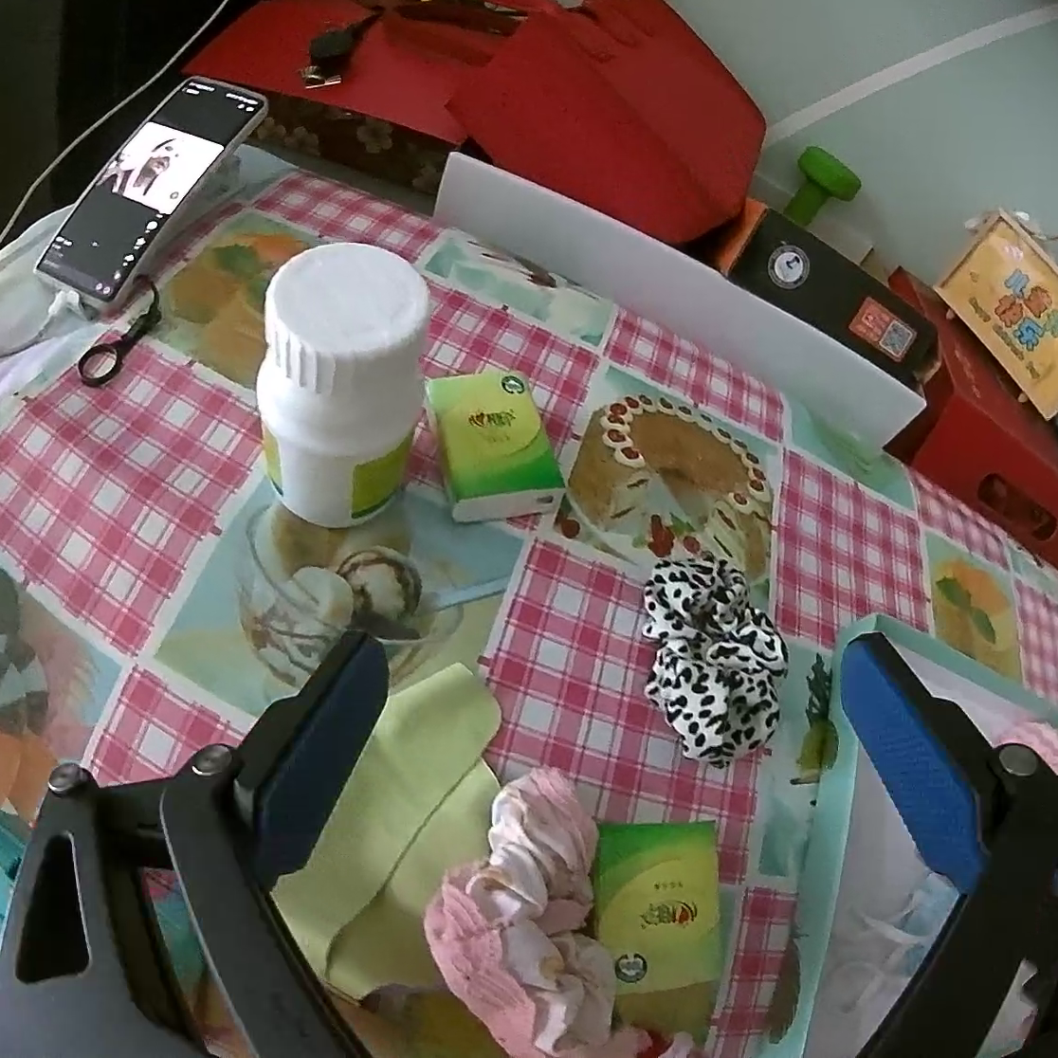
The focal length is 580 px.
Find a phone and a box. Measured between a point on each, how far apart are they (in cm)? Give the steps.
Phone: at (177, 131), depth ≈ 22.9 cm
Box: at (499, 461), depth ≈ 23.8 cm
Offset in the image plane ≈ 29.3 cm
Depth offset = 23.8 − 22.9 = 0.9 cm
Straight-line distance = √(offset in the image plane² + depth offset²) = √(29.3² + 0.9²) = 29.3 cm
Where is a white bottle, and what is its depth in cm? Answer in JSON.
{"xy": [346, 311], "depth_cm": 14.7}
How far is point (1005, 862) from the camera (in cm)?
4.6
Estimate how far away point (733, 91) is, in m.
0.478
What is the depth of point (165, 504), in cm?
18.4
